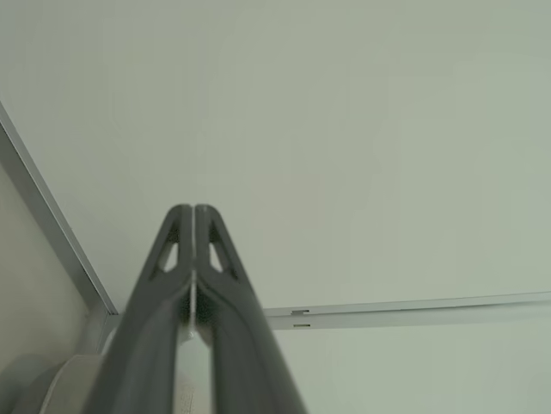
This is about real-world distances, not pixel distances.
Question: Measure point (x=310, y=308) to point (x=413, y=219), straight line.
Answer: Around 27.3 cm, point to point.

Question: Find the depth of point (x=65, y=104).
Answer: The depth is 59.9 cm.

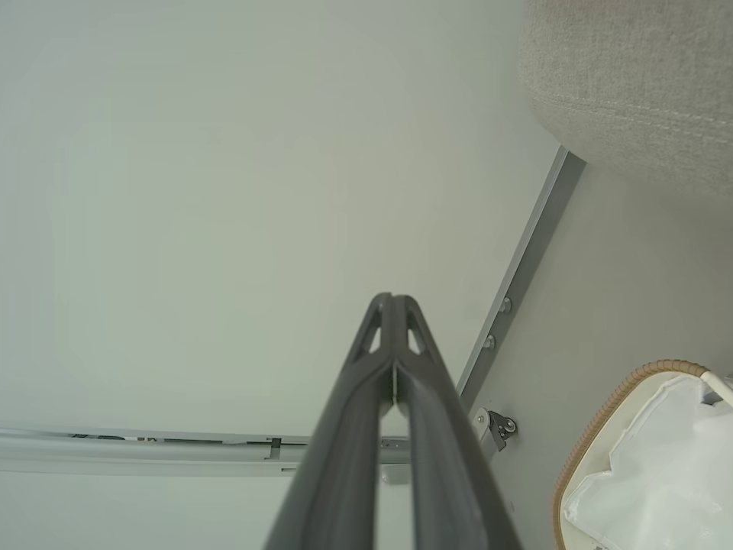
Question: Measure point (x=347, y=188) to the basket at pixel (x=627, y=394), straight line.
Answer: Around 50.7 cm, point to point.

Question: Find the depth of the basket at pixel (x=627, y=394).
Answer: The depth is 38.5 cm.

